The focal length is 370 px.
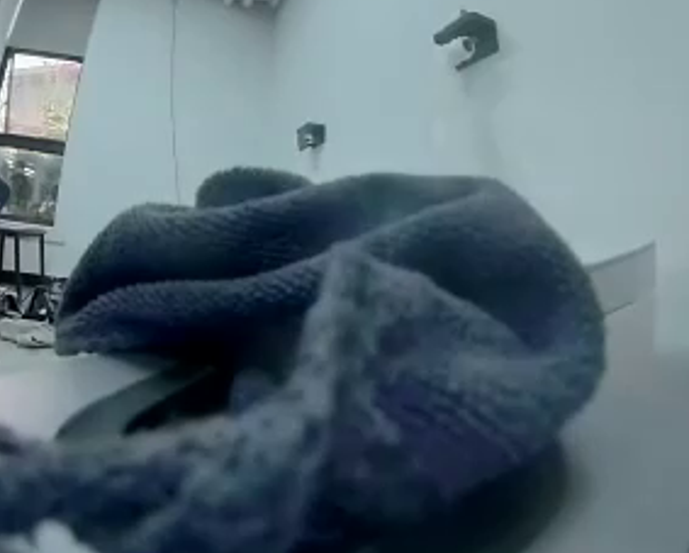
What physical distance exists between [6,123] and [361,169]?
9.320ft

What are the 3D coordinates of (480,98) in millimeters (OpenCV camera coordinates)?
(394, -472, 922)

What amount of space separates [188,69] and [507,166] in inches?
102.59

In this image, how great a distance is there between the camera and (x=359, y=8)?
142.5 cm

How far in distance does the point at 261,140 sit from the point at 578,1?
2.486 meters

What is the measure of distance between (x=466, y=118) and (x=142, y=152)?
235.2cm

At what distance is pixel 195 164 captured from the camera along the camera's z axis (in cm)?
254.8

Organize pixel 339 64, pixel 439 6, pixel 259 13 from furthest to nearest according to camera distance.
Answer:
pixel 259 13
pixel 339 64
pixel 439 6

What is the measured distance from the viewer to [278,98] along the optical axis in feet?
8.134

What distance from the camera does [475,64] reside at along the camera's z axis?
915mm

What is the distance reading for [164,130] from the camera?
2414 millimetres

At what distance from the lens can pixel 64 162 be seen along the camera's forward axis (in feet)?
6.999

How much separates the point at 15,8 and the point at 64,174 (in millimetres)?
1539

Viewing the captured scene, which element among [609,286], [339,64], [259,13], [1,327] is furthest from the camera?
[259,13]

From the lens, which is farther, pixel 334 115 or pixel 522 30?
pixel 334 115

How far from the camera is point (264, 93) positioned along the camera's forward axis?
2.689 meters

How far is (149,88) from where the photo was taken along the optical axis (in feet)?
7.586

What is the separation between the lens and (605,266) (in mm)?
360

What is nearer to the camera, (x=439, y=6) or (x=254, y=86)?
(x=439, y=6)

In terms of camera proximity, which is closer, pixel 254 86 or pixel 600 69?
pixel 600 69

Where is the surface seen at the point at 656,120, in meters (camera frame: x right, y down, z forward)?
(0.605, -0.245, 0.555)

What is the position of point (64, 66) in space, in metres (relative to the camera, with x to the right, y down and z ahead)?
(-2.275, -1.518, 2.144)

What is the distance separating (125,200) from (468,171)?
2.372 metres
